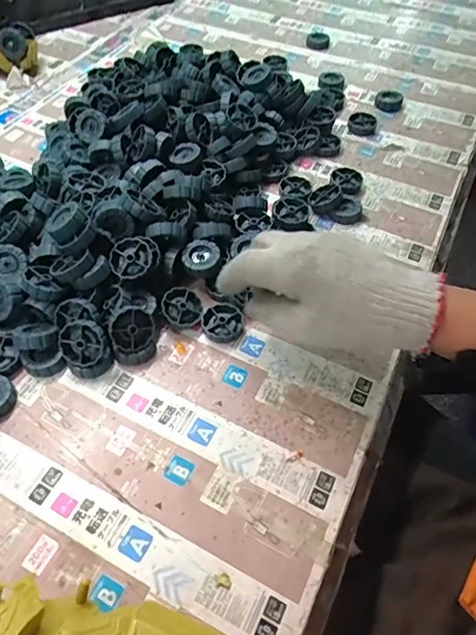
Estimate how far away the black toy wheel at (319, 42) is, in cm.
71.5
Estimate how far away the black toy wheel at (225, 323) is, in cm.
44.0
